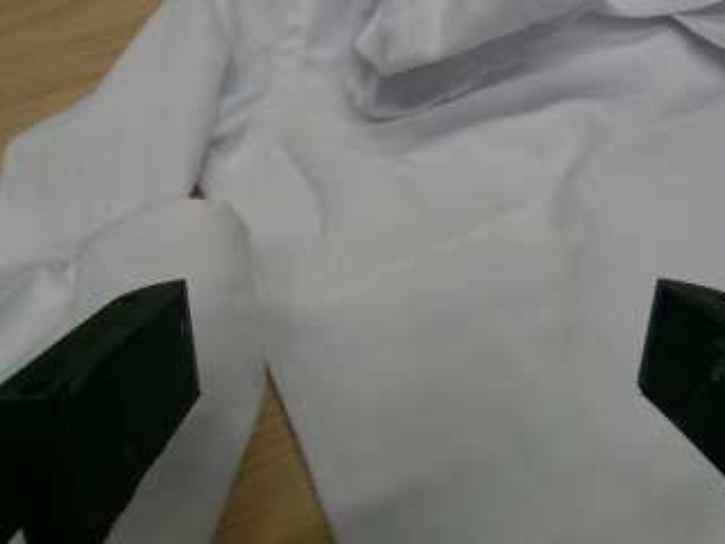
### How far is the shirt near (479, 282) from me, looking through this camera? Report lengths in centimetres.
In this image, the depth of the shirt near (479, 282) is roughly 16.9 cm.

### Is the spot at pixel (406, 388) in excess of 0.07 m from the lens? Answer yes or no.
Yes.

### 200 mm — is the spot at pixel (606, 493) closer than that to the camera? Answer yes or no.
Yes.

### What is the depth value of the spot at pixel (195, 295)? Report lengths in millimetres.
The z-distance from the camera to the spot at pixel (195, 295) is 112 mm.

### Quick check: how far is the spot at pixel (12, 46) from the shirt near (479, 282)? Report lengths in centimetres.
Straight-line distance, the spot at pixel (12, 46) to the shirt near (479, 282): 28.5 cm.

